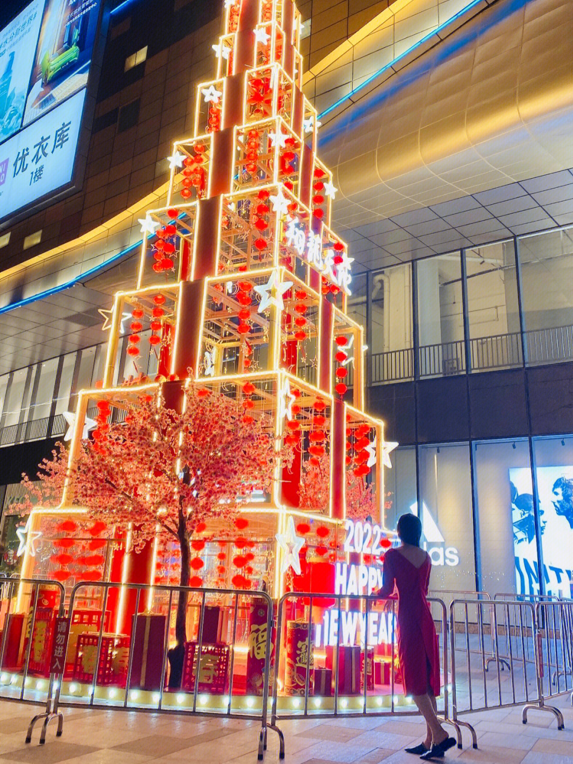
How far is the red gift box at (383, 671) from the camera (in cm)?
825.8
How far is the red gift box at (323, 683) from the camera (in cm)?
723.0
